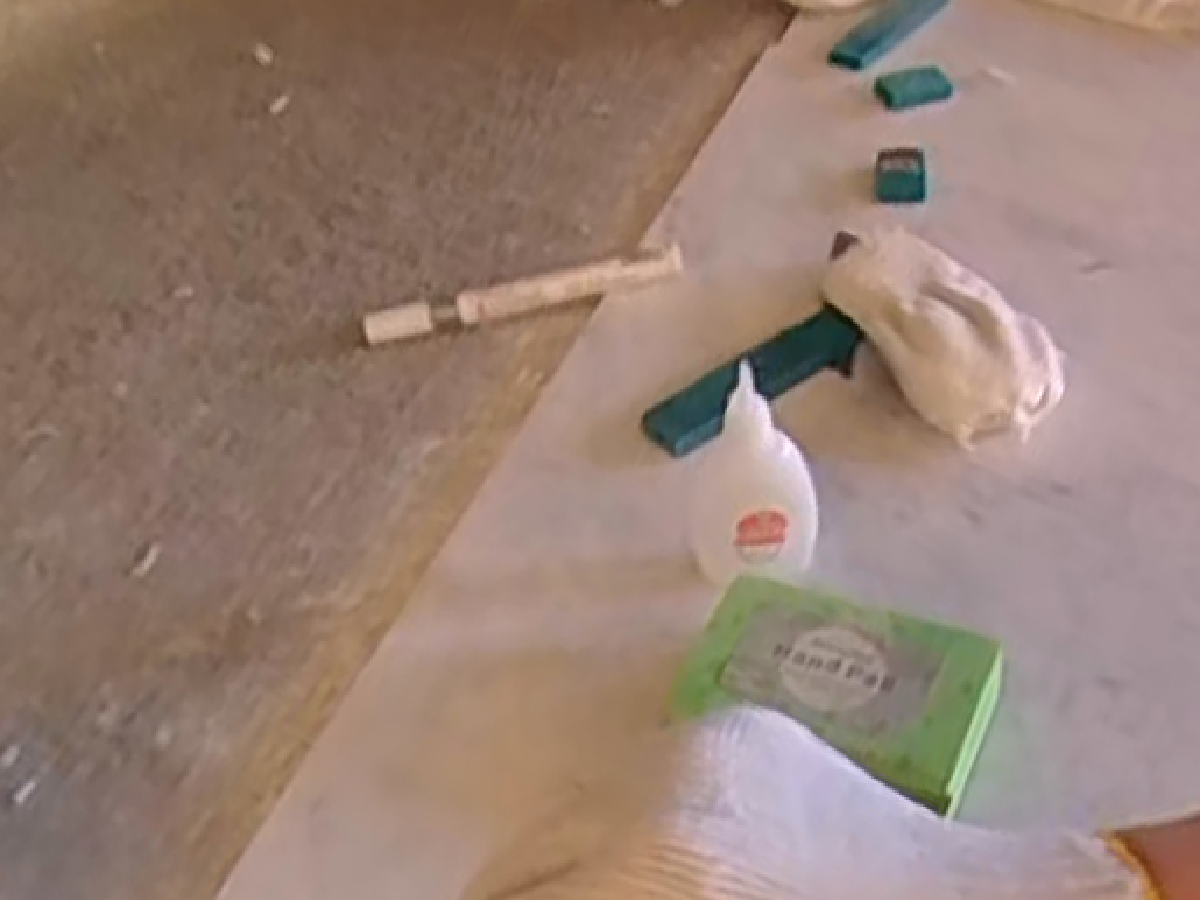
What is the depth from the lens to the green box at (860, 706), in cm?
51.3
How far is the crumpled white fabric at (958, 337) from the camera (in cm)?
66.2
